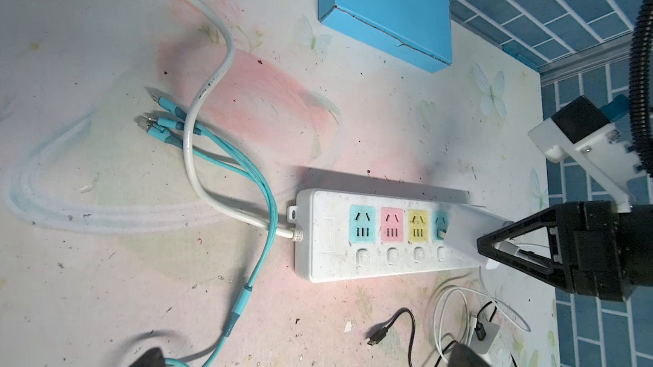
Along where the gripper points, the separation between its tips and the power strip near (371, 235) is 0.17m.
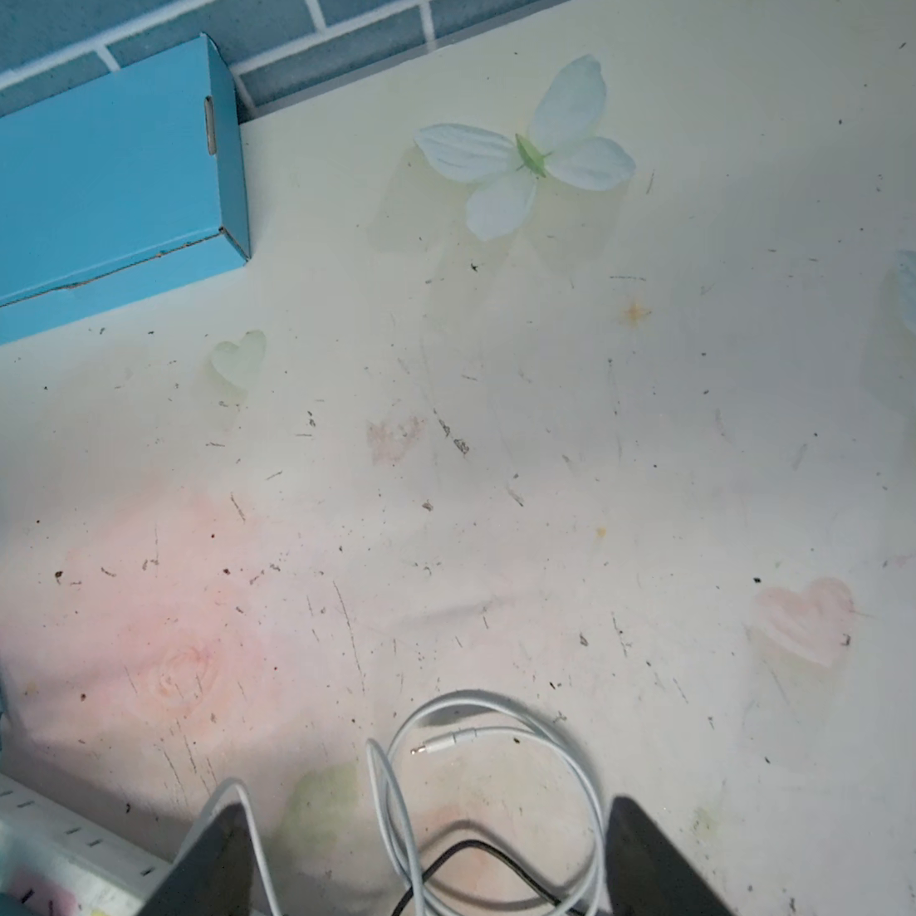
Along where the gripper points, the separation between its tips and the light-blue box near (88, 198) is 0.30m.
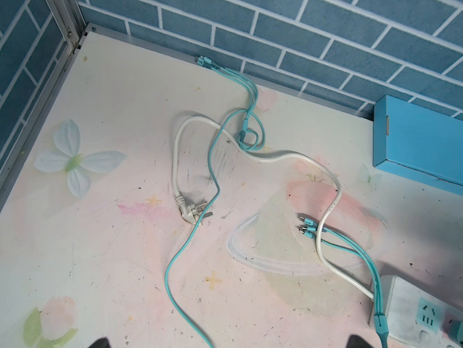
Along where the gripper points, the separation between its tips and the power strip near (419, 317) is 0.16m.
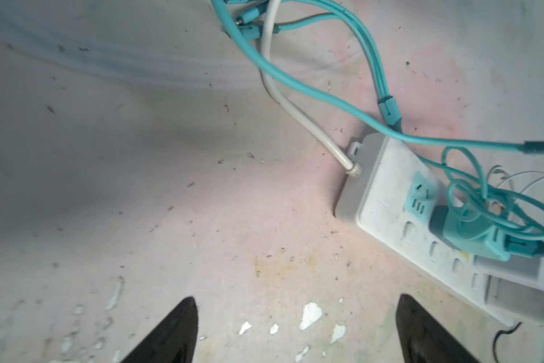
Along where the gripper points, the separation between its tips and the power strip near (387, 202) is 0.09m.
